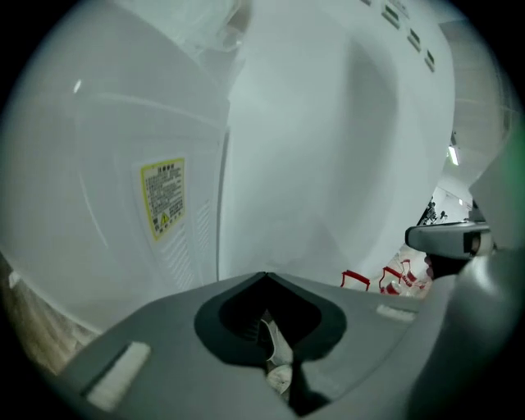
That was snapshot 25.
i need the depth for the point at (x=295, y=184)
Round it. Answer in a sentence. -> That's 28 centimetres.
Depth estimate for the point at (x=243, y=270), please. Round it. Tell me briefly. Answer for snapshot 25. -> About 44 centimetres from the camera.
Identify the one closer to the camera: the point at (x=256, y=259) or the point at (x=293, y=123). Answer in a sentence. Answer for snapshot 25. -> The point at (x=293, y=123) is closer to the camera.
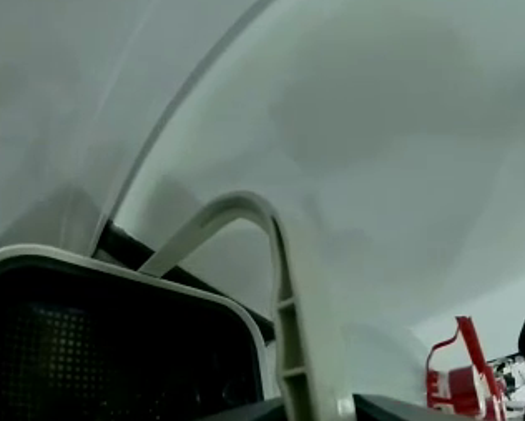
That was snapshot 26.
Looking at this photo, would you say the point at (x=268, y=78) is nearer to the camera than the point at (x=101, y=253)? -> yes
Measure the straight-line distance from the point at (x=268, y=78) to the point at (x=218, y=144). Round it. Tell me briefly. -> 9 centimetres
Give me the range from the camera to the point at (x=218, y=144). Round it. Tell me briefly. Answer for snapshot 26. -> 29 centimetres from the camera.
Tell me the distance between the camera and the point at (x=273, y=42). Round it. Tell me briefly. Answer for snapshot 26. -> Somewhere near 22 centimetres.
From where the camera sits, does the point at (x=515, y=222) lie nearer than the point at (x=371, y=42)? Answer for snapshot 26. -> no
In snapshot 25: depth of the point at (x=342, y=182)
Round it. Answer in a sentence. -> I'd say 28 centimetres.
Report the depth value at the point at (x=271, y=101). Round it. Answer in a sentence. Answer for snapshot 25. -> The depth is 19 centimetres.
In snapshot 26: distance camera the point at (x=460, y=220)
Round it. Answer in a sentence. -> The depth is 27 centimetres.
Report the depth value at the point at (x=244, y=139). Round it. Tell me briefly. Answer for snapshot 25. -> Roughly 23 centimetres.
